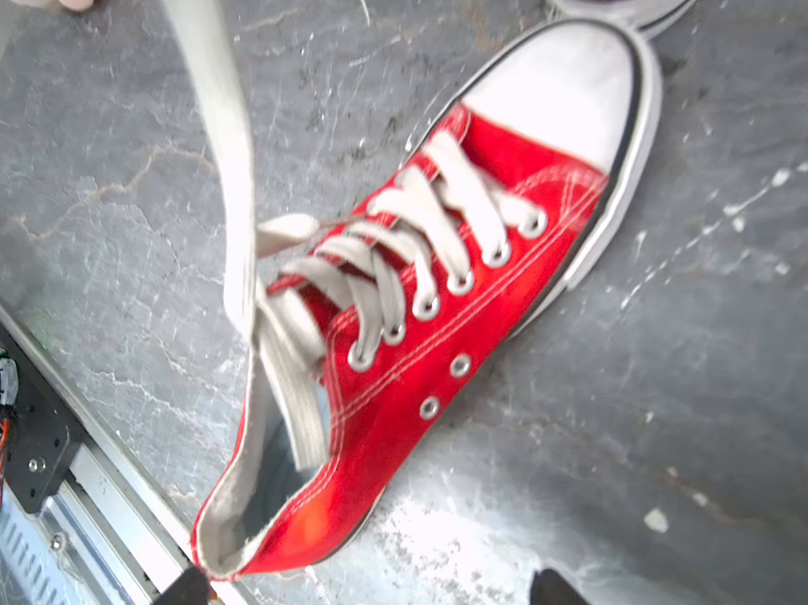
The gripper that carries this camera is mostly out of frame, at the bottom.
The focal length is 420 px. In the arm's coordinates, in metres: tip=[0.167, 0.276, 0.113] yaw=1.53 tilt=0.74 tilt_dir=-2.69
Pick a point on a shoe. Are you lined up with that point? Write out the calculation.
Shoe: pixel (647, 2)
Spot straight below the gripper: (469, 507)
Offset right in the image ≈ 0.081 m
Offset up in the image ≈ 0.187 m
Image right, in the arm's axes = (cos(yaw), sin(yaw)) = (cos(1.53), sin(1.53)) = (0.041, 0.999)
Image up, in the arm's axes = (-sin(yaw), cos(yaw)) = (-0.999, 0.041)
Move = offset right × image right + offset up × image up = 0.081 × (0.041, 0.999) + 0.187 × (-0.999, 0.041) = (-0.183, 0.089) m
New position = tip + move = (0.167, 0.276) + (-0.183, 0.089) = (-0.016, 0.365) m
Length of the move = √((-0.183)² + 0.089²) = 0.203 m
Lined up (within 0.02 m)? 0.203 ≥ 0.02, so no
